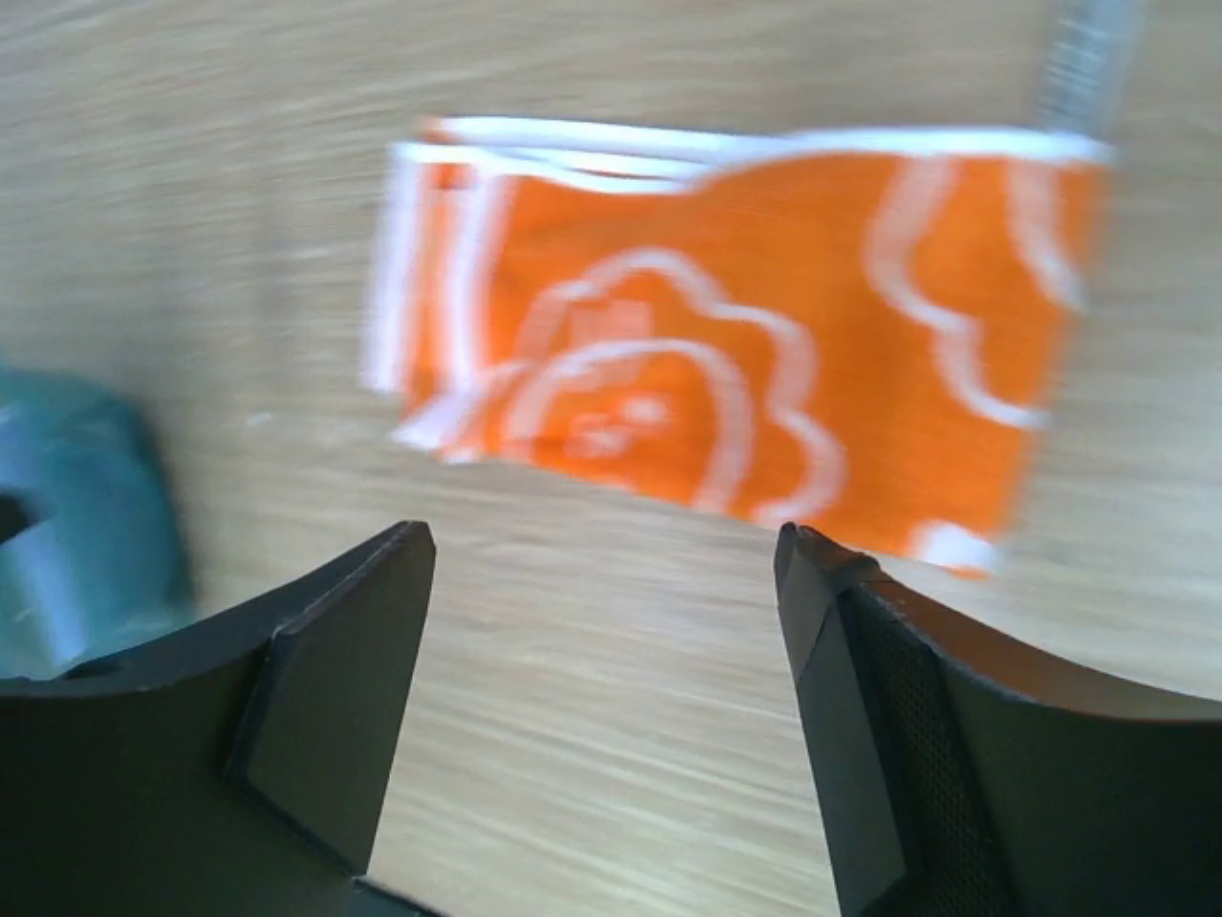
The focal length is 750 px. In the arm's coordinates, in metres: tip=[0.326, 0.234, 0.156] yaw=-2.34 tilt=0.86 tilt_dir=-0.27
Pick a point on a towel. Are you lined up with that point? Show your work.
Towel: at (808, 325)
Going straight down, the gripper lands at: (776, 468)
Offset right in the picture ≈ 0.008 m
Offset up in the picture ≈ 0.048 m
Picture right, in the arm's axes = (cos(yaw), sin(yaw)) = (cos(-2.34), sin(-2.34)) = (-0.696, -0.718)
Picture up, in the arm's axes = (-sin(yaw), cos(yaw)) = (0.718, -0.696)
Move = offset right × picture right + offset up × picture up = 0.008 × (-0.696, -0.718) + 0.048 × (0.718, -0.696) = (0.029, -0.039) m
New position = tip + move = (0.326, 0.234) + (0.029, -0.039) = (0.355, 0.195) m
Length of the move = √(0.029² + (-0.039)²) = 0.049 m
Lined up (within 0.02 m)? 0.049 ≥ 0.02, so no
